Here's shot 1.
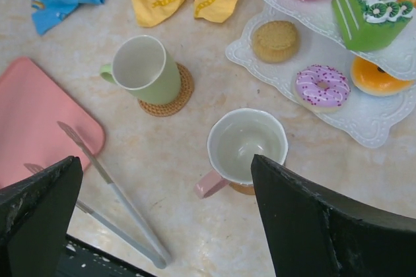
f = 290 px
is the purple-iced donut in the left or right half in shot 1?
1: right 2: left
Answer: 1
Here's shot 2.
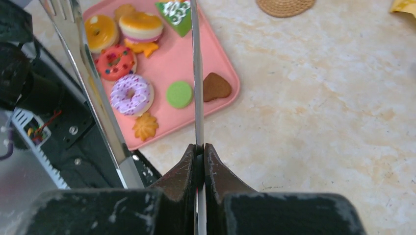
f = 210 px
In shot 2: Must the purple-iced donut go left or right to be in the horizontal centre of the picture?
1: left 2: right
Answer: 2
